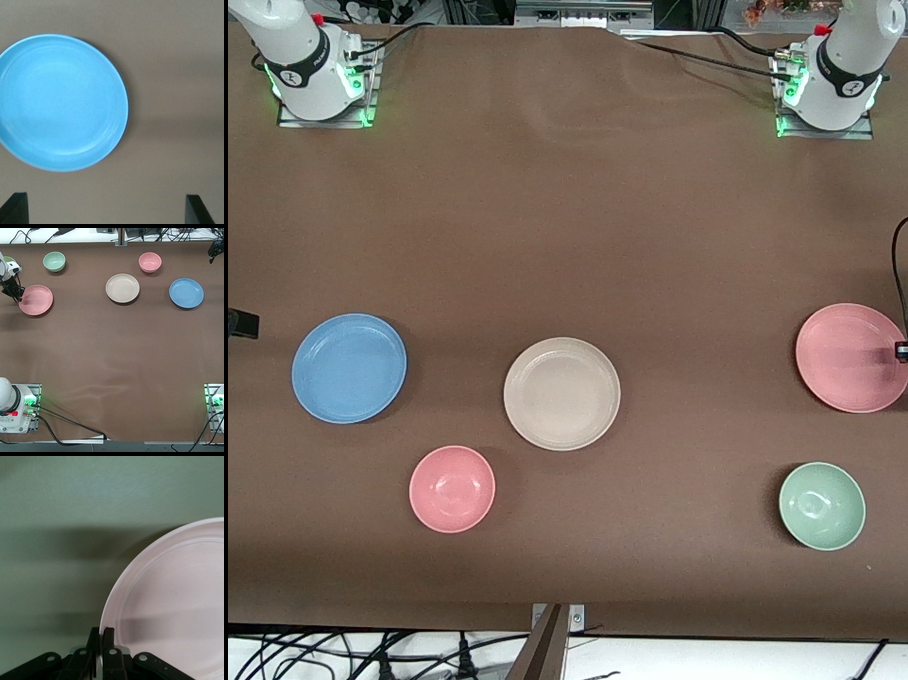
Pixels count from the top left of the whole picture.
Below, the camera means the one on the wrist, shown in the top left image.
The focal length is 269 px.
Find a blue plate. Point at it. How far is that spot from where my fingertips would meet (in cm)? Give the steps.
Where the fingertips would meet: at (109, 200), depth ≈ 16.4 cm
Blue plate: at (57, 102), depth ≈ 38.3 cm
Forward = object depth - fingertip depth = 38.3 - 16.4 = 21.9 cm
Right of the fingertips ≈ -8.9 cm
Down from the fingertips ≈ -6.1 cm
Distance = √(forward² + right² + down²) = √(21.9² + (-8.9)² + (-6.1)²) = 24.4 cm
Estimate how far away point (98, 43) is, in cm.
36.4
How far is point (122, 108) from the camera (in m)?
0.37
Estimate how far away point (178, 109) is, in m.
0.39
